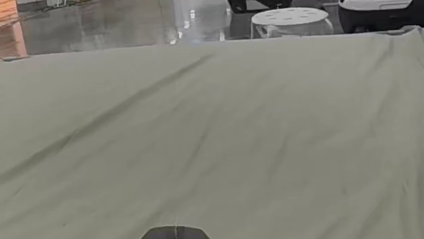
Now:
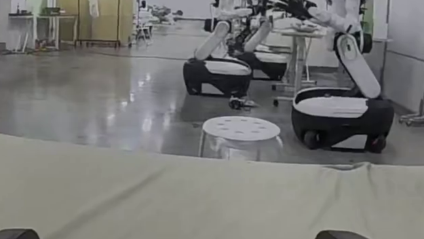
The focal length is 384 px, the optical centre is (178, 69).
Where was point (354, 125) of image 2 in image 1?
[402, 16]
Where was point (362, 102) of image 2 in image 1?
out of view
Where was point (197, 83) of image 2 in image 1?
[240, 1]
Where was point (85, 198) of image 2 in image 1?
[143, 80]
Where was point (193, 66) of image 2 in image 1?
out of view
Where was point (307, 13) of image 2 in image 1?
out of view
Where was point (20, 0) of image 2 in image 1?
out of view
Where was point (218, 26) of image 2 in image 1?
out of view
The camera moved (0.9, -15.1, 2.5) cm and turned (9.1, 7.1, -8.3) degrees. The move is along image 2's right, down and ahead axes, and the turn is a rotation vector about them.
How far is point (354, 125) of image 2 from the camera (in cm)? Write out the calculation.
Match in image 1: (402, 16)
Lens distortion: too large to triangulate
Depth ~ 235.1 cm
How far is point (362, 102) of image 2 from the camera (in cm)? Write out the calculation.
Match in image 1: out of view, so can't triangulate
Depth ~ 241.5 cm
